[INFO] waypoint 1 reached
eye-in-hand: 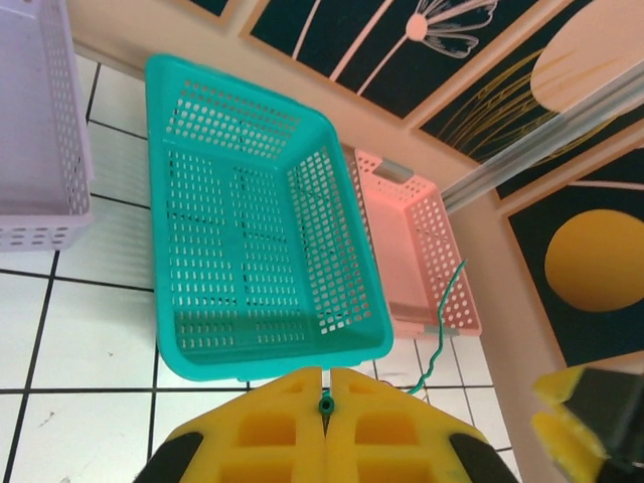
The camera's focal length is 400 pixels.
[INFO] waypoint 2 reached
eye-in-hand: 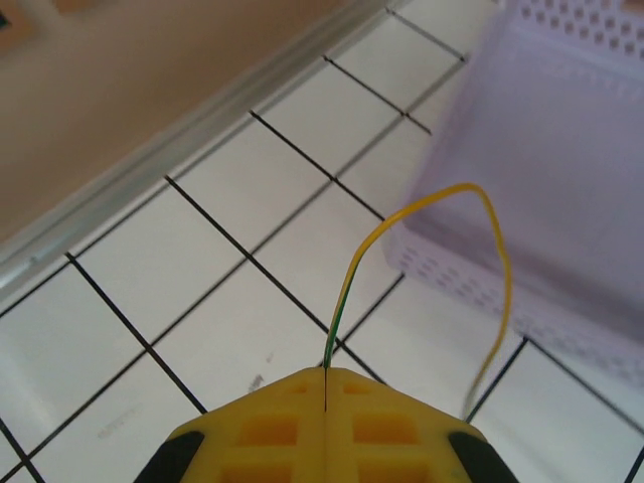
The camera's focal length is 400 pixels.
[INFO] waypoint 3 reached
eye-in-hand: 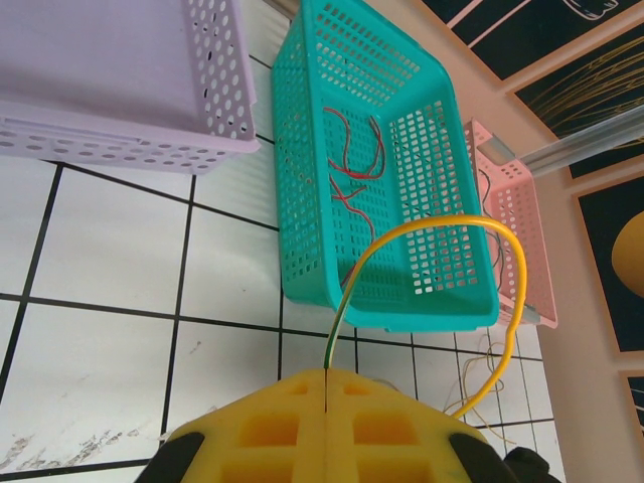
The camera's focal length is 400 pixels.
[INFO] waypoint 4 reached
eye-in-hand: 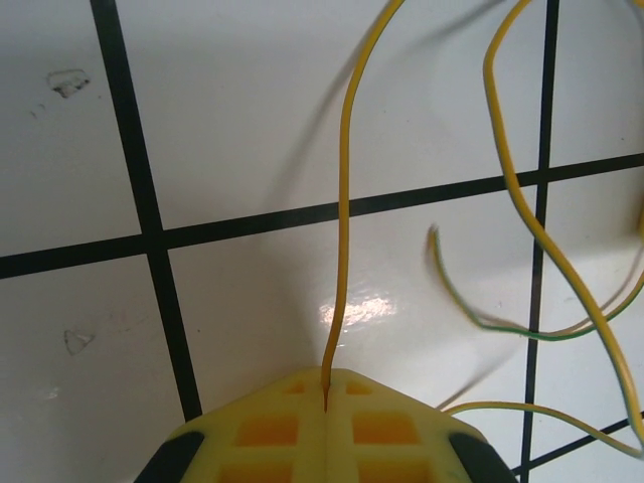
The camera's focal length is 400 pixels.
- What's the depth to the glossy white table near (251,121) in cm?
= 7.9
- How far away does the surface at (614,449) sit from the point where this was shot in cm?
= 15.2
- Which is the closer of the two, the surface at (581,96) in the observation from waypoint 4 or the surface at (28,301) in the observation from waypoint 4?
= surface at (28,301) in the observation from waypoint 4
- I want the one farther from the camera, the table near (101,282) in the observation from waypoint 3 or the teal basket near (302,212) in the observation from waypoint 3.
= teal basket
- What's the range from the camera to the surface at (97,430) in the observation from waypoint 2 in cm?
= 26.8
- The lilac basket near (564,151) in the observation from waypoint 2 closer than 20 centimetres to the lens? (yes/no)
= no
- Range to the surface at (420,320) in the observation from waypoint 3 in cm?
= 34.3
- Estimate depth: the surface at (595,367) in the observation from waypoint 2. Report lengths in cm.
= 28.1
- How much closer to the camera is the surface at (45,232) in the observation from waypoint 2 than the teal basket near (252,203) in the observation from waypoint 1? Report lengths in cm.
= 23.0
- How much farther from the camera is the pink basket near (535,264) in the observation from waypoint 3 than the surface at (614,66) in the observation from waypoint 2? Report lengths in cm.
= 26.4
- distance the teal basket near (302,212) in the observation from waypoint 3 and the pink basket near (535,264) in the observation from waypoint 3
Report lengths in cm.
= 48.7
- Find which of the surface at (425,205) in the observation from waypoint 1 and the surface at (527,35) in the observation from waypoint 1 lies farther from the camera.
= surface at (425,205) in the observation from waypoint 1
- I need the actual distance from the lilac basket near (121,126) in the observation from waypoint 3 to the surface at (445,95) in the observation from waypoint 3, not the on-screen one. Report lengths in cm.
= 42.4
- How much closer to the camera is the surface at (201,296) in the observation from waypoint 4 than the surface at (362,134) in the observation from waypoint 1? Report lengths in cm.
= 64.8
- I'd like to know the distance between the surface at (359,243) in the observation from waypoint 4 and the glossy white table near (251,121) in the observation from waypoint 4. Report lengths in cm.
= 3.7
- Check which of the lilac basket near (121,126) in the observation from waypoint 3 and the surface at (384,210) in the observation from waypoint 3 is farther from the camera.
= surface at (384,210) in the observation from waypoint 3
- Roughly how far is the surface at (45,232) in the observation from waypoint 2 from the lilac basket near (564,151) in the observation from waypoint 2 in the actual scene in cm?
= 45.4
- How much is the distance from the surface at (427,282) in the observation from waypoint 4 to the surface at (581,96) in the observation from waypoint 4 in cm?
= 6.5
